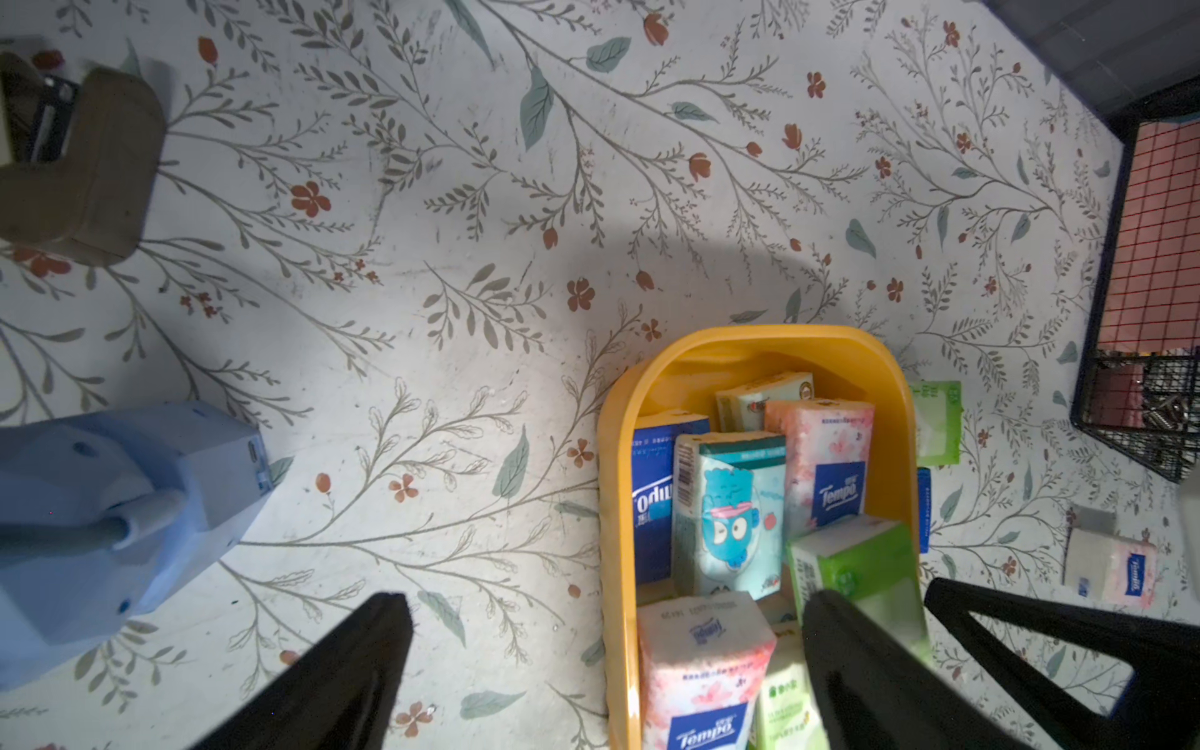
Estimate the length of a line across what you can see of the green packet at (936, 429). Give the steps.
True size ≈ 5.0 cm
Edges: (935, 382), (938, 465)
Size in pixels = √((938 − 935)² + (465 − 382)²) = 83 px
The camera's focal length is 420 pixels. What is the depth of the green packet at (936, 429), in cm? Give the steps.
Depth = focal length × true size ÷ size in pixels = 420 × 5.0 ÷ 83 = 25.3 cm
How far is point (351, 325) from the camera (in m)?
0.19
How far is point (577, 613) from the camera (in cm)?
22.1
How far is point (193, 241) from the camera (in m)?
0.17
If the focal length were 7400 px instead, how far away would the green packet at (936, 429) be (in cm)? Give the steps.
Depth = focal length × true size ÷ size in pixels = 7400 × 5.0 ÷ 83 = 445.8 cm
